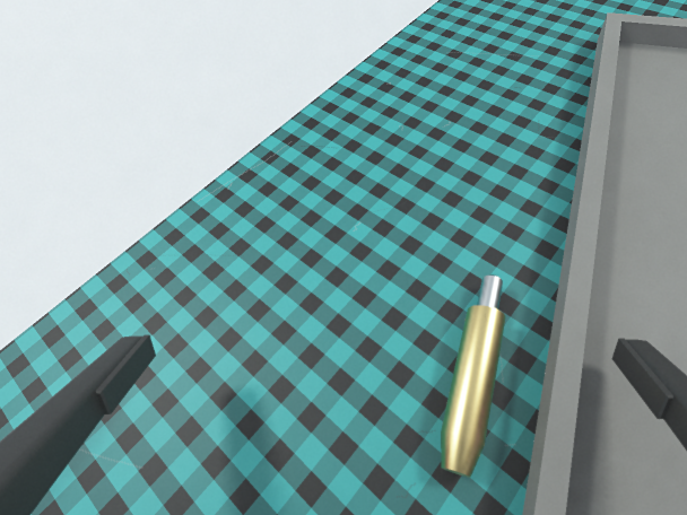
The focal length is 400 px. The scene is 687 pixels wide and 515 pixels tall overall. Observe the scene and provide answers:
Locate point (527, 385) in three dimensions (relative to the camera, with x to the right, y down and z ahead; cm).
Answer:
(4.6, 3.2, 9.6)

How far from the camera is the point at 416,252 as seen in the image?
12.1 centimetres

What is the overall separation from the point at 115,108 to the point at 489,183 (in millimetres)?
166

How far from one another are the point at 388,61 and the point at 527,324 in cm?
12.8

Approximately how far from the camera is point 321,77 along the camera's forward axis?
0.583 ft

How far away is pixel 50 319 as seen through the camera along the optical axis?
133 millimetres

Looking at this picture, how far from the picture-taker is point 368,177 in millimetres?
141

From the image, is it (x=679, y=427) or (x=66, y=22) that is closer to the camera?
(x=679, y=427)

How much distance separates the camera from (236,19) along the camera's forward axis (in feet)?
0.706

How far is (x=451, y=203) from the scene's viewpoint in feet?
0.422

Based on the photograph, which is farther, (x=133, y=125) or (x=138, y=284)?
(x=133, y=125)

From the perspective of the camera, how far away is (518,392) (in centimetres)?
9.6

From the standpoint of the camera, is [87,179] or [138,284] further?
[87,179]

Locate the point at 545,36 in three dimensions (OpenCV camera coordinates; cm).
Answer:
(8.7, -9.5, 16.5)

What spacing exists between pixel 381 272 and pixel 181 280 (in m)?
0.063

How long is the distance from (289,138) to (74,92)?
0.390ft

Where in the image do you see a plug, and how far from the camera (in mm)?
(474, 382), 90 mm

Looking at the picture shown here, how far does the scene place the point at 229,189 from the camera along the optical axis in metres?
0.149
